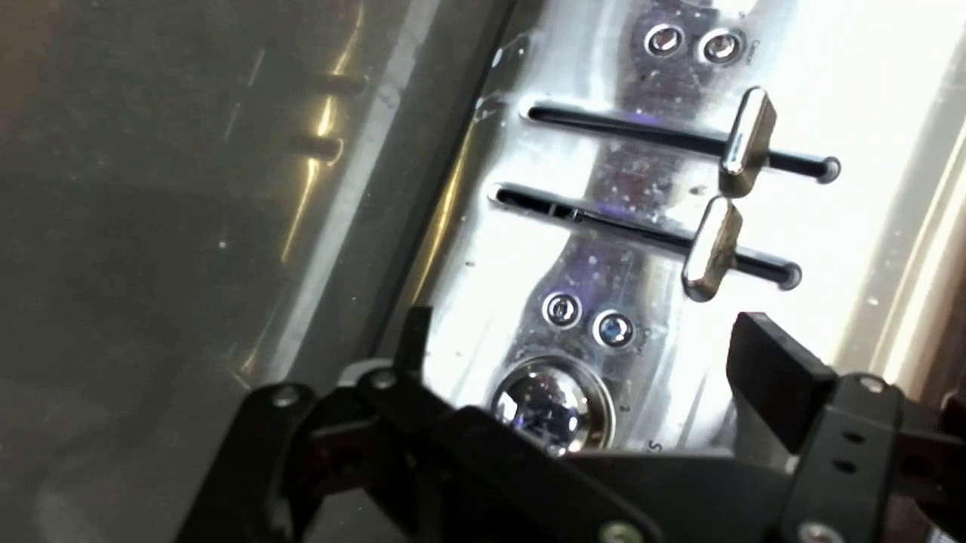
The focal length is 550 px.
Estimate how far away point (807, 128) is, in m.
0.174
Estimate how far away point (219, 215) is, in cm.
18.4
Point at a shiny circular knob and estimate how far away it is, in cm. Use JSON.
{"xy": [552, 402], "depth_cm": 17.7}
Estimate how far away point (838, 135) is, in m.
0.170
